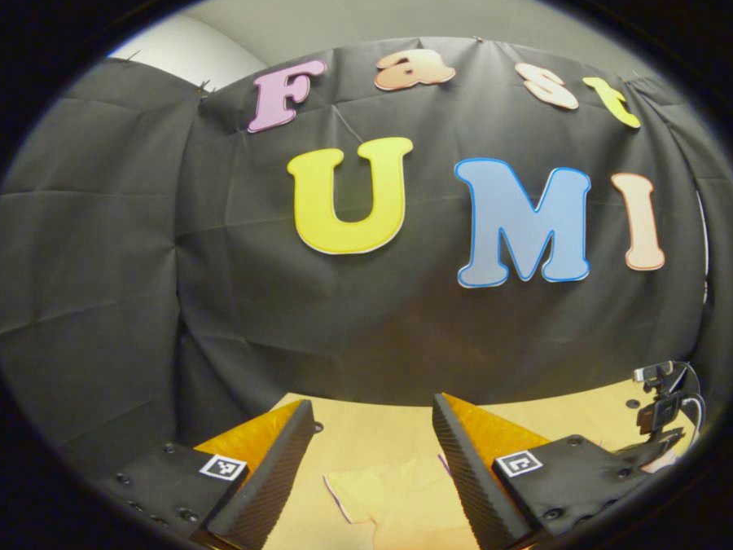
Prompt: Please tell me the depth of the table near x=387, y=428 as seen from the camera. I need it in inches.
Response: 21.3 in.

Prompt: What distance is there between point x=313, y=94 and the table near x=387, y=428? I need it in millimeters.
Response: 1083 mm.

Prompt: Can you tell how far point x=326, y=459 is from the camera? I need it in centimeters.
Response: 42.4 cm.

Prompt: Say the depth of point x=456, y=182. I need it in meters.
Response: 0.548 m.

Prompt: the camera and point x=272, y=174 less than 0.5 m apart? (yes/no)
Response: No.

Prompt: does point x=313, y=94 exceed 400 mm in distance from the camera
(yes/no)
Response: Yes.

